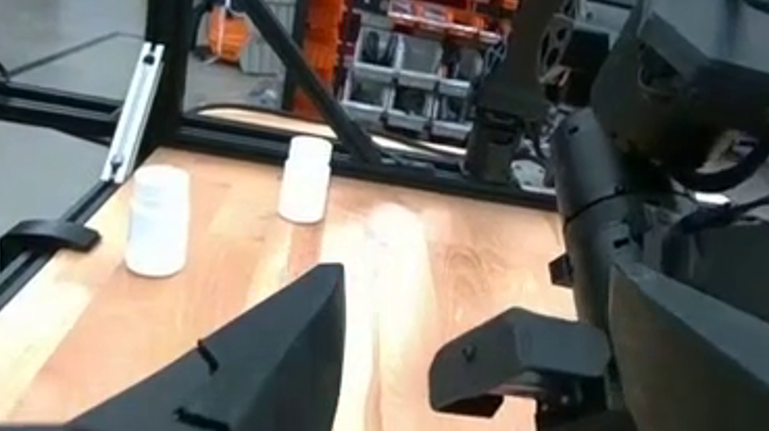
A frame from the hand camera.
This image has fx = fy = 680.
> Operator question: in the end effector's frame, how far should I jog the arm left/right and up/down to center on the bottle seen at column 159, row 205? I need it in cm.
Move 18.1 cm to the left and 12.3 cm down.
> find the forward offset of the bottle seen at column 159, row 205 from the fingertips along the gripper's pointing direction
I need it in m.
About 0.324 m, forward only.
